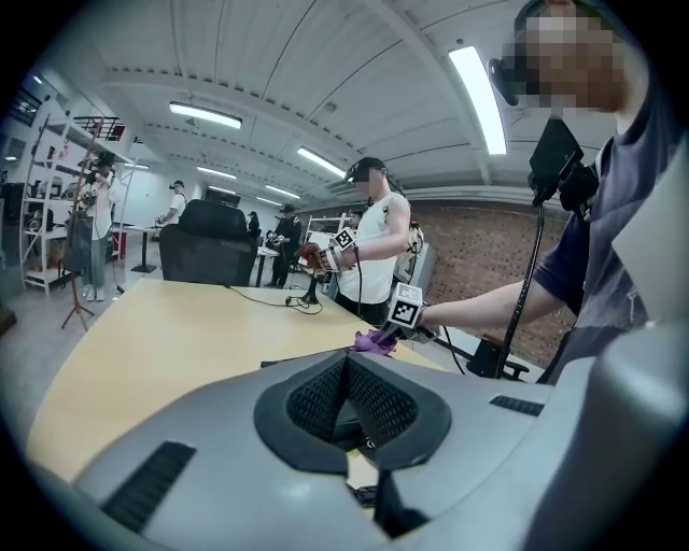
1. Range to the surface at (305, 166)? Give it in feet. Leave out the unit.
11.8
2. What is the depth value of the surface at (429, 272)? Give it in feet. Leave out the unit.
8.7
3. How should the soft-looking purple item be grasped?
Gently, with a light, steady grip
4. Please tell me the depth of the surface at (311, 186) as seen from the camera. Give it in feet. Leave out the unit.
14.7
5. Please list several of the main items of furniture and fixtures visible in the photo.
Table, office chair, shelving, ceiling lights
6. What depth would a depth sensor at the camera report for the point at (374, 342)? Give it in feet. Leave out the unit.
1.5
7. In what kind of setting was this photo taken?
The photo was taken in a large indoor workspace with a white ceiling and a brick wall.
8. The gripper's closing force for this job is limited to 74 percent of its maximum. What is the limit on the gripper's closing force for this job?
The gripper's closing force is limited to 74 percent of its maximum.
